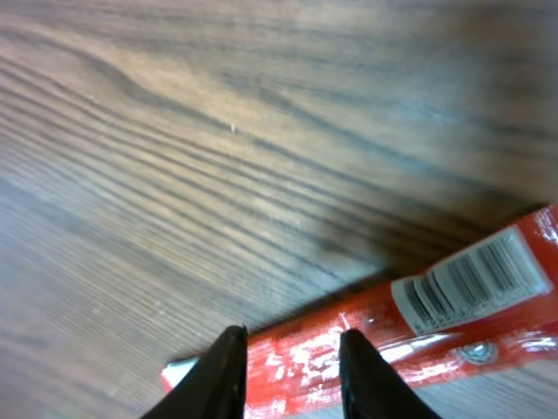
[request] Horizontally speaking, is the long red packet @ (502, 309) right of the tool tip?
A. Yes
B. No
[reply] A
